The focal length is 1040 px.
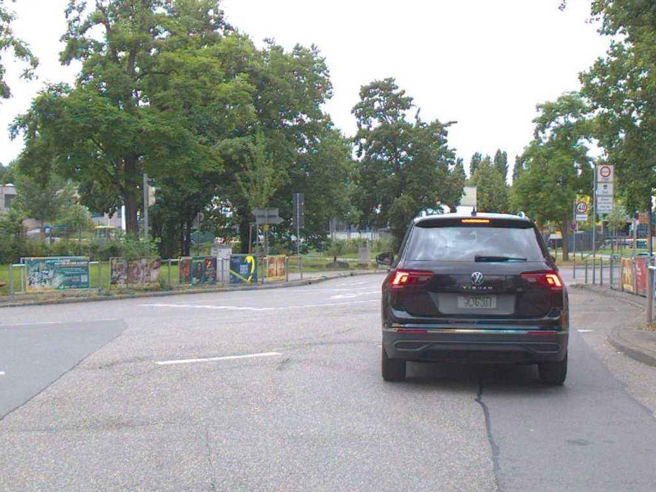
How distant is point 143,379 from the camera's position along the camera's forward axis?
410 inches

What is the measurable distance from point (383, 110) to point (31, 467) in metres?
66.9

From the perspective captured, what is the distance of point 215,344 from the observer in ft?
44.6

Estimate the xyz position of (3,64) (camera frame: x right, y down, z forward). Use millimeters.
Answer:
(-8965, -4785, 28919)

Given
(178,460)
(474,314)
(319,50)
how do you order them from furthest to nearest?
1. (319,50)
2. (474,314)
3. (178,460)

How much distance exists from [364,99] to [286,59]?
1455 cm

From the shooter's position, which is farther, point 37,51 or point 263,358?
point 37,51

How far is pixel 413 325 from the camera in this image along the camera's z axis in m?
9.50

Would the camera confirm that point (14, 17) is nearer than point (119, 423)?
No

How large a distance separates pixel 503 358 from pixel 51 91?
94.0 feet

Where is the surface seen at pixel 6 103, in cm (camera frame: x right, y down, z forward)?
(-996, -421, 3244)

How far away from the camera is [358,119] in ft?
237

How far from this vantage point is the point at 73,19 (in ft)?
123

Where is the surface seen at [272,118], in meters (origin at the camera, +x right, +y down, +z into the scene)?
(-3.01, -6.55, 56.21)

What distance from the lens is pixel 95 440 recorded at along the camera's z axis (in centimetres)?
742

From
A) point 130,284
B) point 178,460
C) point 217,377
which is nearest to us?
point 178,460

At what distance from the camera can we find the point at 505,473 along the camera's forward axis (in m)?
6.36

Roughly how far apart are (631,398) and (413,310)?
2.05 metres

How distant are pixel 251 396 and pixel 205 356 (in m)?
3.24

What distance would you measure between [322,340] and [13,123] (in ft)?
79.9

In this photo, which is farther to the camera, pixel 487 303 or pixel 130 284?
pixel 130 284

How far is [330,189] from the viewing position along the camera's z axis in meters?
56.9

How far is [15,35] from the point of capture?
2942 cm
